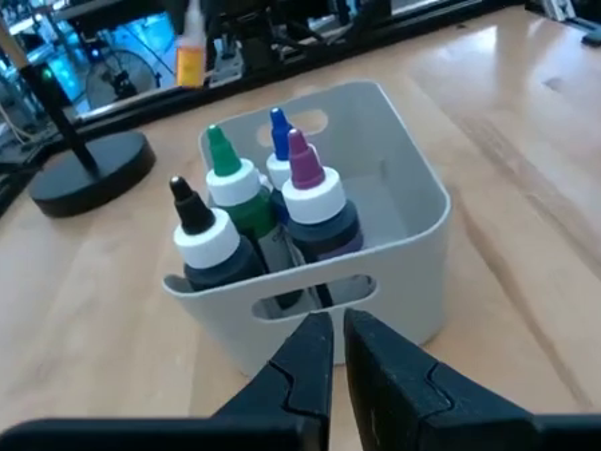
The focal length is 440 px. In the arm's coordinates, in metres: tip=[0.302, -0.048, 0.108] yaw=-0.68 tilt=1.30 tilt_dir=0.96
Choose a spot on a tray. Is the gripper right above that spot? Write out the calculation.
Tray: at (403, 280)
Going straight down, the gripper lands: below the image
Gap right in the image ~ 0.026 m
Gap up in the image ~ 0.074 m
Image right, in the arm's axes = (cos(yaw), sin(yaw)) = (cos(-0.68), sin(-0.68)) = (0.778, -0.629)
Image up, in the arm's axes = (-sin(yaw), cos(yaw)) = (0.629, 0.778)
Move = gap right * image right + gap up * image up = 0.026 * (0.778, -0.629) + 0.074 * (0.629, 0.778) = (0.067, 0.041) m
Goal = tip + move = (0.302, -0.048) + (0.067, 0.041) = (0.369, -0.007) m
Distance to move = sqrt(0.067**2 + 0.041**2) = 0.079 m
Lined up (within 0.02 m)? 0.079 >= 0.02, so no
